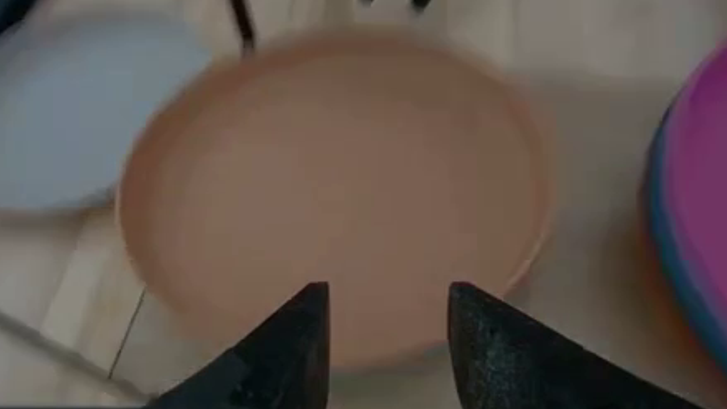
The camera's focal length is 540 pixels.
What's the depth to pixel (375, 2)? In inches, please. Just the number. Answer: 15.7
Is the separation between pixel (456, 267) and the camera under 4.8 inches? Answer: no
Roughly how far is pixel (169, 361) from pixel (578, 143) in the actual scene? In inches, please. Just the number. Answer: 8.4
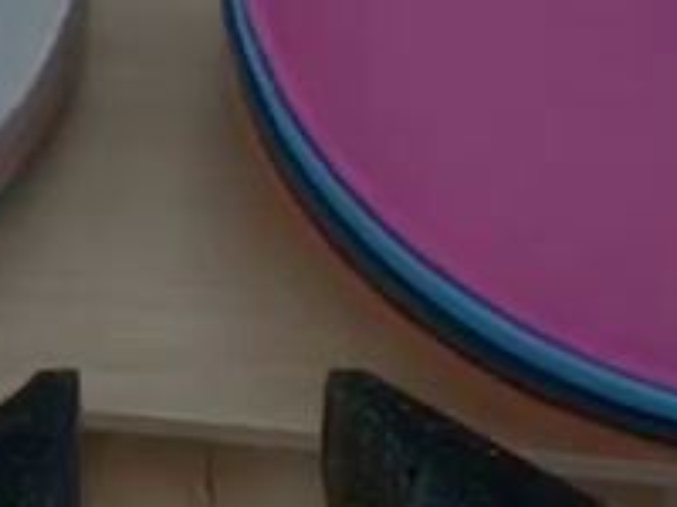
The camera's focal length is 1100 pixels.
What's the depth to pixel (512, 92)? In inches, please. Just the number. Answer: 9.4
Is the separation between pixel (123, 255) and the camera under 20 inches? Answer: yes
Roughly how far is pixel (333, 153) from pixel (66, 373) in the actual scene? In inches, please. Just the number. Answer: 3.9
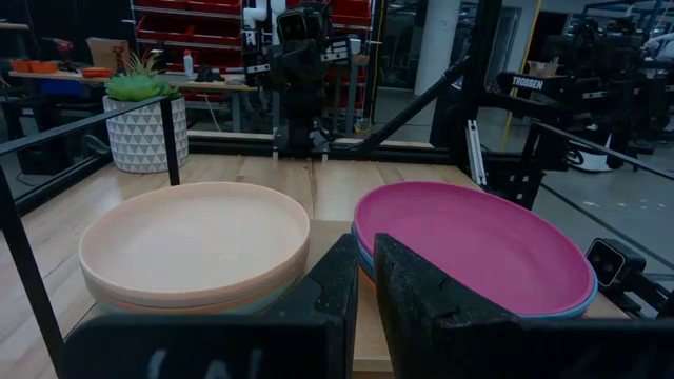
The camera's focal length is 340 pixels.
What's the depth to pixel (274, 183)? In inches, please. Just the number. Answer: 24.4
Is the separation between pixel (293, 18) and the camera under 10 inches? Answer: no
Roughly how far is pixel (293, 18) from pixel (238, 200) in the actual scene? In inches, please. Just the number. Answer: 14.0
